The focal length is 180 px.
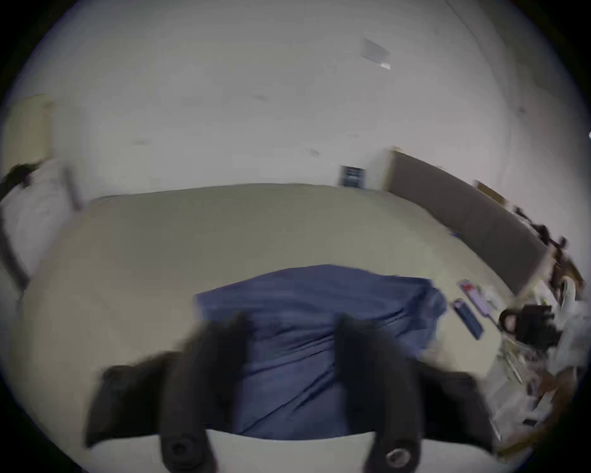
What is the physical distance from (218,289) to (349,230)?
47.6cm

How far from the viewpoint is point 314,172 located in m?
1.06

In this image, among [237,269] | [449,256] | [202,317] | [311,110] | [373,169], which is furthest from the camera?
[373,169]

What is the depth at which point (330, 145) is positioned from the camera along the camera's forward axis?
994 millimetres

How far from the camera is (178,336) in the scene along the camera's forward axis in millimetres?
243

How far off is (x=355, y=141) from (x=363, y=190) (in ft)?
1.07

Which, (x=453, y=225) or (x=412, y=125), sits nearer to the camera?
(x=453, y=225)

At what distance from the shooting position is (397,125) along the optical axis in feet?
3.36

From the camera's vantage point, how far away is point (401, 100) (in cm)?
90.8

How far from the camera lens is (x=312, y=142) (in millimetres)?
951

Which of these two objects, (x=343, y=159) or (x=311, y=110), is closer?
(x=311, y=110)

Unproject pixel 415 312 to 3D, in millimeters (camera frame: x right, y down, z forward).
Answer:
(261, 163, 310)

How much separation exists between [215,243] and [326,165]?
86.2 centimetres

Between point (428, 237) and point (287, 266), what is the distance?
654 mm

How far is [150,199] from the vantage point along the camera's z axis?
667mm

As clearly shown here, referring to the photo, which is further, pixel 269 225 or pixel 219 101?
pixel 219 101

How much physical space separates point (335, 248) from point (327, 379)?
1.195 feet

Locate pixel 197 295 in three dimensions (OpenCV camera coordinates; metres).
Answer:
(-0.202, 0.121, 0.323)

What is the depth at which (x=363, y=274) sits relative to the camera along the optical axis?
42.8 cm

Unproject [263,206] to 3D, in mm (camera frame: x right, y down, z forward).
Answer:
(-127, -122, 702)

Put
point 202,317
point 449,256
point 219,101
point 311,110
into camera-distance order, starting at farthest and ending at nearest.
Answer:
point 311,110
point 219,101
point 449,256
point 202,317

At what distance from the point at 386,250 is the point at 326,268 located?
0.852ft

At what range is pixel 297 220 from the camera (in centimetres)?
64.1
